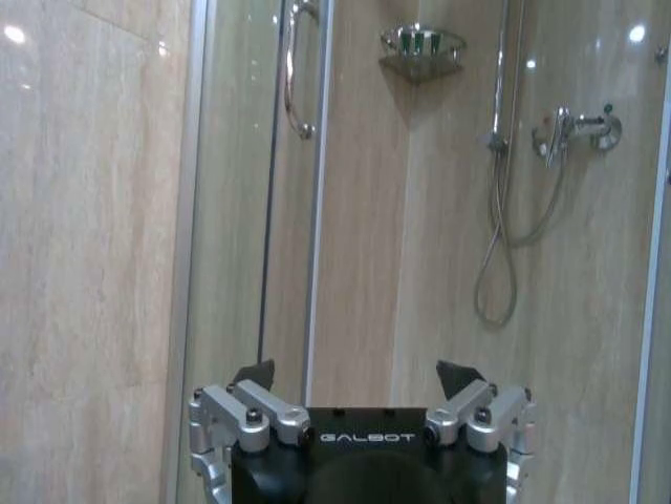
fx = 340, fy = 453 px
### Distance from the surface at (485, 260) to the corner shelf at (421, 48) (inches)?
Estimated: 25.4 in.

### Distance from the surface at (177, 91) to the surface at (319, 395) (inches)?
Estimated: 32.5 in.

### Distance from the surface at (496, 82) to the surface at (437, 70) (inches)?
Estimated: 10.0 in.

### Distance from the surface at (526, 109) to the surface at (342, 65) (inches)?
Estimated: 24.3 in.

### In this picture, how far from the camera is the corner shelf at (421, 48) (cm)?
Looks like 129.9 cm.

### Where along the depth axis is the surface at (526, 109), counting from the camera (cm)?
Depth: 109.9 cm.

